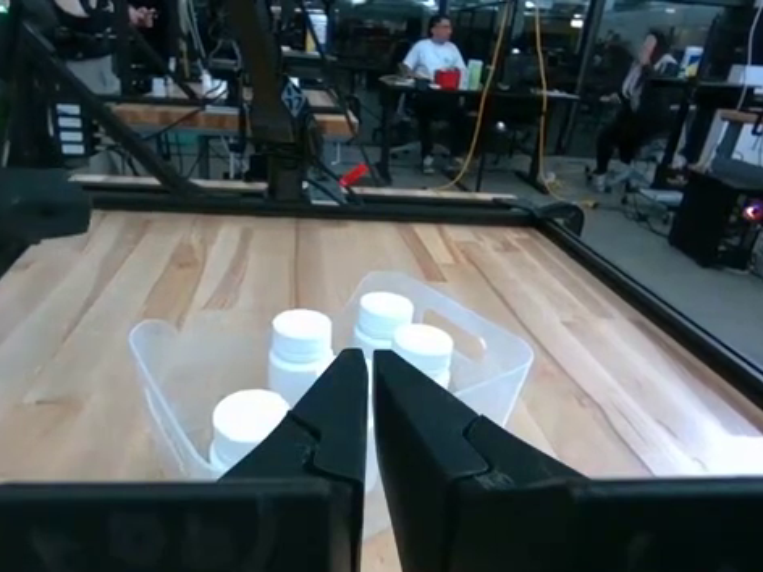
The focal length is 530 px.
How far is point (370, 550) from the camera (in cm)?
26.8
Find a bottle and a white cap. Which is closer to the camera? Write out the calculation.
Bottle: pixel (248, 412), depth ≈ 24.1 cm
White cap: pixel (421, 341), depth ≈ 30.5 cm
Comparison: 24.1 < 30.5
Closer to the camera: bottle
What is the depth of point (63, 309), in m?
0.472
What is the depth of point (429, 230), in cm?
73.8
